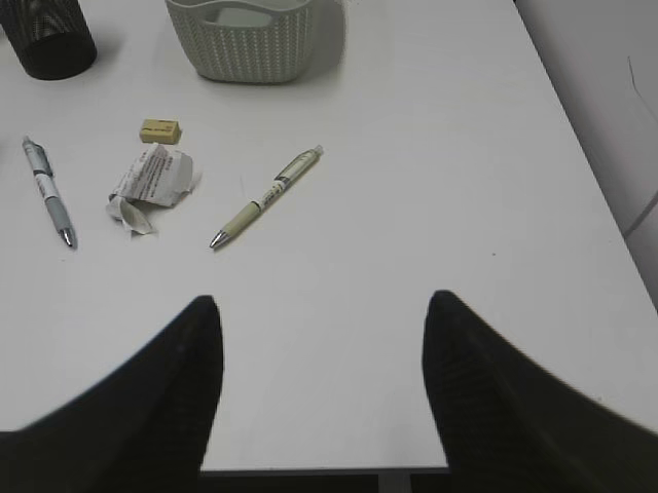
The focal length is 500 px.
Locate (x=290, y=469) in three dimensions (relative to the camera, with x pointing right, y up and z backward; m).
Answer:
(-0.025, -0.147, -0.308)

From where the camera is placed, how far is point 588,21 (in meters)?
0.521

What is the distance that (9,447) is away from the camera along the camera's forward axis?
0.212ft

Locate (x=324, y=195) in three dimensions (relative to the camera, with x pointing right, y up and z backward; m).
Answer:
(-0.006, 0.029, -0.443)

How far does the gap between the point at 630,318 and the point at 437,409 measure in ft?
1.092

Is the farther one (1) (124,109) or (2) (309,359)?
(1) (124,109)

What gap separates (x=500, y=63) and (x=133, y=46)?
16.24 inches

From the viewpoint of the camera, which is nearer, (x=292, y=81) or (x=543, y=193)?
(x=543, y=193)

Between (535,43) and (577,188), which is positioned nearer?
(577,188)

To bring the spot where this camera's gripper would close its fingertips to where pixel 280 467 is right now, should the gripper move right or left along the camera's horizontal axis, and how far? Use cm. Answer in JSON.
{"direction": "left", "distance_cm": 3.0}

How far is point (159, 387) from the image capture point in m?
0.080

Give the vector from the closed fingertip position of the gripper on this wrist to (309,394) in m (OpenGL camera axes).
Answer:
(-0.013, -0.085, -0.214)

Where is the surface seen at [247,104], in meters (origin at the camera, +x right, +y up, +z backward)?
(-0.086, 0.127, -0.516)

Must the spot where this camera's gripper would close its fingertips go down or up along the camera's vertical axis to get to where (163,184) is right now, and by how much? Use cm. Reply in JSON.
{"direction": "up", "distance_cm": 6.2}

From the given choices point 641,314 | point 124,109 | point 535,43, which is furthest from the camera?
point 535,43

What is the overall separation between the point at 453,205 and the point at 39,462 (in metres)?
0.408

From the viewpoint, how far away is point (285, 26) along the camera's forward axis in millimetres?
474

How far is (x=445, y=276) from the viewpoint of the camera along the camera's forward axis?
1.295 ft

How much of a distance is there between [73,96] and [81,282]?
234mm

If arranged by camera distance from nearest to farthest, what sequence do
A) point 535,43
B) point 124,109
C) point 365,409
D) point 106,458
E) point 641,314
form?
point 106,458 → point 365,409 → point 641,314 → point 124,109 → point 535,43

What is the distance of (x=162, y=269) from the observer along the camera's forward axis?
39.2 centimetres

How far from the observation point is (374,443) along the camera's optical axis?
12.53 inches

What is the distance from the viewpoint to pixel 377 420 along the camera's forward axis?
1.071 feet

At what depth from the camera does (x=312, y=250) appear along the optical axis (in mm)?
407

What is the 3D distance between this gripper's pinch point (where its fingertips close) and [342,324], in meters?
0.251

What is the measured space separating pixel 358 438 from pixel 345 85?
1.178 ft

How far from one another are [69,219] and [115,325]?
0.113 meters
